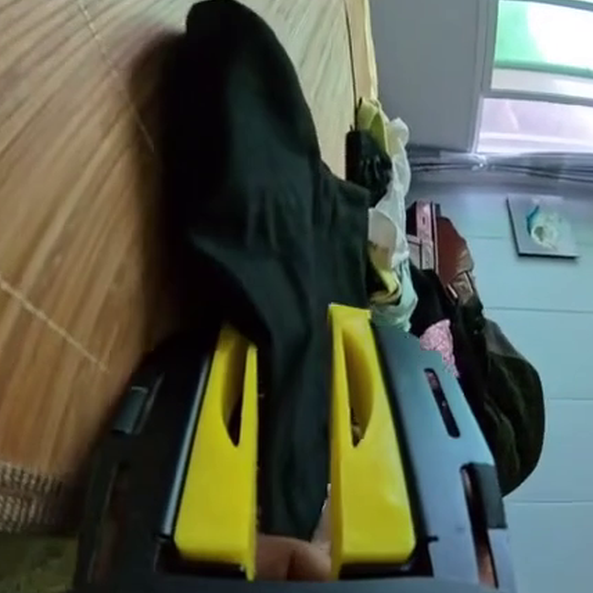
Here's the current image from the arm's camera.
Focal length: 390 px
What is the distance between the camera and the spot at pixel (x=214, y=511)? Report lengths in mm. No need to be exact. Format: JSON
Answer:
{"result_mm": 64}
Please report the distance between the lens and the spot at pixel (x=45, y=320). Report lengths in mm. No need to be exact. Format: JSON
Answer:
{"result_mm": 74}
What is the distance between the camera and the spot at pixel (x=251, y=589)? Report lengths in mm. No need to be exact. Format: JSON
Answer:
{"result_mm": 47}
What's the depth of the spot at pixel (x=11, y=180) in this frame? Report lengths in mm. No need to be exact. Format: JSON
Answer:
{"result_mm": 64}
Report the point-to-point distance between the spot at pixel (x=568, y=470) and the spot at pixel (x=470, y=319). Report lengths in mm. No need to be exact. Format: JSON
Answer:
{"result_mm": 1394}
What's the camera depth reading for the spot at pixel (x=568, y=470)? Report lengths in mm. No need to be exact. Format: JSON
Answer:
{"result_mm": 1586}
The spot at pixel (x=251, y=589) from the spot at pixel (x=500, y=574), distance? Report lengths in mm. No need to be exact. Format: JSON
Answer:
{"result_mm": 45}
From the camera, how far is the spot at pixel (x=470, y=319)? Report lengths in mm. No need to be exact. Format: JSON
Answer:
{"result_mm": 954}
